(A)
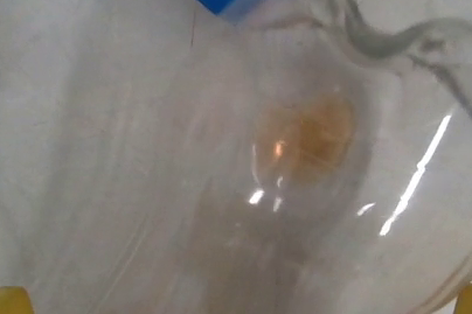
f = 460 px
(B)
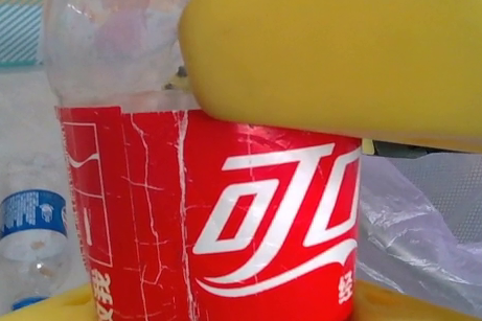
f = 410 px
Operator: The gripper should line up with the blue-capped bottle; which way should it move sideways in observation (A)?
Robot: right
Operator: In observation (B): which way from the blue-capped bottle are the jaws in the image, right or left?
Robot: right
